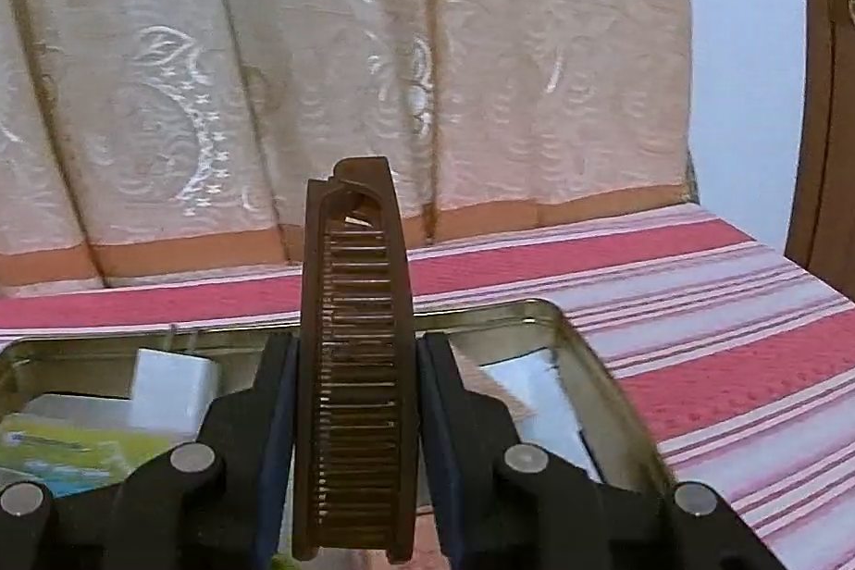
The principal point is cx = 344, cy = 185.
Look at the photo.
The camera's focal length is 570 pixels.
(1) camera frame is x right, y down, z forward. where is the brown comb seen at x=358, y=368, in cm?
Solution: (0.1, 3.4, 11.5)
